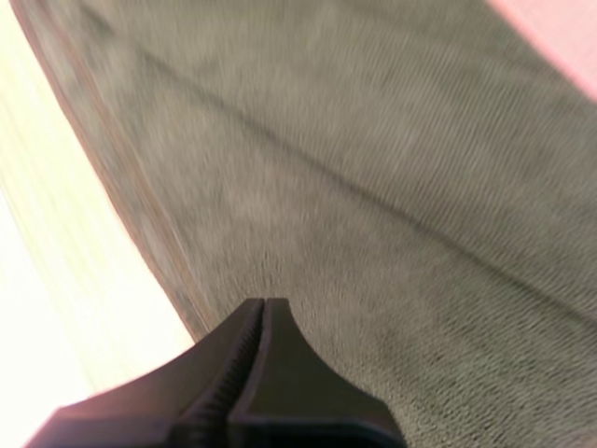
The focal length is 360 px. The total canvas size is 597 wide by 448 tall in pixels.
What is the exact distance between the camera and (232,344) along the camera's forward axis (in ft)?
0.270

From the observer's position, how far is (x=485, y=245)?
17.4 centimetres

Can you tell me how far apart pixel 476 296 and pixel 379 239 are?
0.052 m

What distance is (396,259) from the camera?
0.564ft

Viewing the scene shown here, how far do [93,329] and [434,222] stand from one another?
6.82 inches

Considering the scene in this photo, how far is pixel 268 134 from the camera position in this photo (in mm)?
186

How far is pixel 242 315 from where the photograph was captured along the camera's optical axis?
101 millimetres

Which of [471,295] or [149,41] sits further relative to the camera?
[149,41]

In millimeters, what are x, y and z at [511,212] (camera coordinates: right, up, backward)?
(102, 4, -177)

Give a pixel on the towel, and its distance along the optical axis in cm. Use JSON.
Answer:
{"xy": [373, 187], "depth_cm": 18.0}

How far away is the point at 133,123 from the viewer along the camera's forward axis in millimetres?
189

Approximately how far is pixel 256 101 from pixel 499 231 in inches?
5.47

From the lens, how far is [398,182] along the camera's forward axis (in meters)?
0.180

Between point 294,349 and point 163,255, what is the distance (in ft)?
0.386

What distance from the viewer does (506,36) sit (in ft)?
0.628

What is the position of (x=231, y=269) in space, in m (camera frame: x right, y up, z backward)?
(-0.035, -0.023, -0.176)

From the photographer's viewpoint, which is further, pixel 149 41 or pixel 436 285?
pixel 149 41
